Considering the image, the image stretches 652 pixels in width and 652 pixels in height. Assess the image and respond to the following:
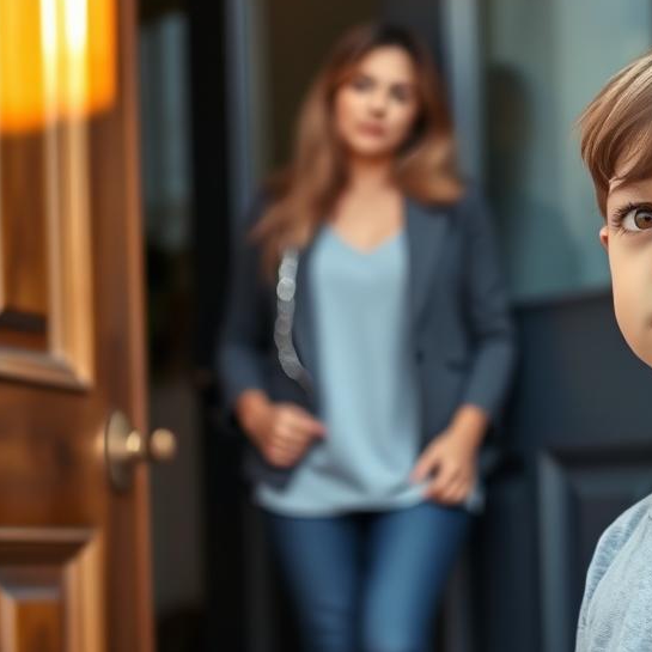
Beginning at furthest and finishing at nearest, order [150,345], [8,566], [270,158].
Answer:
1. [150,345]
2. [270,158]
3. [8,566]

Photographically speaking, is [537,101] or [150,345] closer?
[537,101]

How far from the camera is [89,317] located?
7.61 ft

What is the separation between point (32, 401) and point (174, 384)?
192 centimetres

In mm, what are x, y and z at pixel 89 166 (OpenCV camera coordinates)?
(-333, -224, 2361)

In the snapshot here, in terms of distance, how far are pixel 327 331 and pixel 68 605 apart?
871mm

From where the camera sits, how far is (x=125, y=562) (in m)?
2.37

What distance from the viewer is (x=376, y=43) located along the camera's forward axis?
290 cm

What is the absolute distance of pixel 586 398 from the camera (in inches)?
108

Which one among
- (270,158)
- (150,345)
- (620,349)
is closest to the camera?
(620,349)

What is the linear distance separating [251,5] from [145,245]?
0.90m

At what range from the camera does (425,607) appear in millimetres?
2783

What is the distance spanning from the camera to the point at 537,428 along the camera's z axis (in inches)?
111

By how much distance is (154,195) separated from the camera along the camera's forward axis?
4196 millimetres

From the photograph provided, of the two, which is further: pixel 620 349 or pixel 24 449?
pixel 620 349

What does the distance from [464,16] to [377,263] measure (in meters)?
0.48

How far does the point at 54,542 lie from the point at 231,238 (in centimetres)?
130

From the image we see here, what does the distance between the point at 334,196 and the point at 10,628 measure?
1.18 metres

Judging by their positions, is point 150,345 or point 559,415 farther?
point 150,345

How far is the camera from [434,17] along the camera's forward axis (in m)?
3.00

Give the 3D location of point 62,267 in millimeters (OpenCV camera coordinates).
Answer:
(-359, -80, 2292)

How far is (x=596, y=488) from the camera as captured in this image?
271 centimetres

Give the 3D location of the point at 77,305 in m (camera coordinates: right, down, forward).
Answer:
(-0.34, -0.03, 2.30)
